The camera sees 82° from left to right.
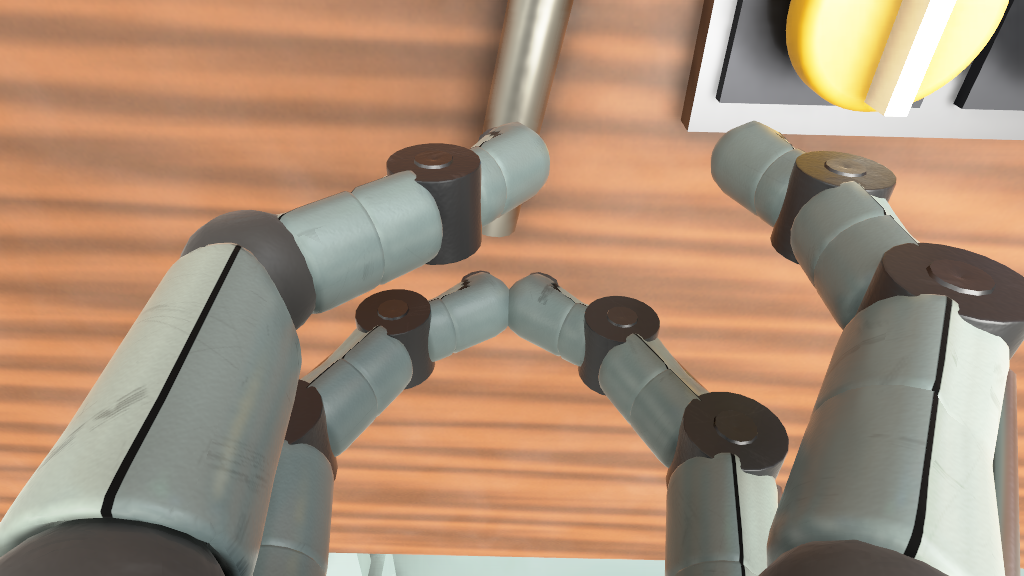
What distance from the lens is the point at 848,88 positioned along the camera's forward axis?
0.163m

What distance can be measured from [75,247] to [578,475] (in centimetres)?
27.0

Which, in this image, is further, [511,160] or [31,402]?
[31,402]

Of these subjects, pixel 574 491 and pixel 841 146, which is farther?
pixel 574 491

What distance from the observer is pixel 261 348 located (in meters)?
0.065

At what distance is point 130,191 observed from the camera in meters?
0.234

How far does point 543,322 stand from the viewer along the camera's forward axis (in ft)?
0.432

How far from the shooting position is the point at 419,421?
31.3 cm

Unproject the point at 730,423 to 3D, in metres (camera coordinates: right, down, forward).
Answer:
(0.038, 0.023, 0.102)

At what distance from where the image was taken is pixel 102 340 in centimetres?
28.1

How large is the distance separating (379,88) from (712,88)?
0.375 feet

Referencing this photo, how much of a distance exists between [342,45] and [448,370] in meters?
0.154

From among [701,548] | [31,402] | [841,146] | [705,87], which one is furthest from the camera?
[31,402]

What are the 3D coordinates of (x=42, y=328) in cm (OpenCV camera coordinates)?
(-22.0, 1.9, 27.7)

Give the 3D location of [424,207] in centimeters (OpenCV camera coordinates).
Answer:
(-1.4, -1.3, 9.4)

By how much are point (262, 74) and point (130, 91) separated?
4.9 centimetres

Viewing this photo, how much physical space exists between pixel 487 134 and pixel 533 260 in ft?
0.448

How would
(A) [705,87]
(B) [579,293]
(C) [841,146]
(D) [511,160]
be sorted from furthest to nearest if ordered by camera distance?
(B) [579,293]
(C) [841,146]
(A) [705,87]
(D) [511,160]

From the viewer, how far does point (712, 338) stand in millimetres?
276

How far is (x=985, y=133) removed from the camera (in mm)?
205

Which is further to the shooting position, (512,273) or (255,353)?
(512,273)

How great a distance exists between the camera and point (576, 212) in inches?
9.35

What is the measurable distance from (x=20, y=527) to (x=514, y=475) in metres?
0.310
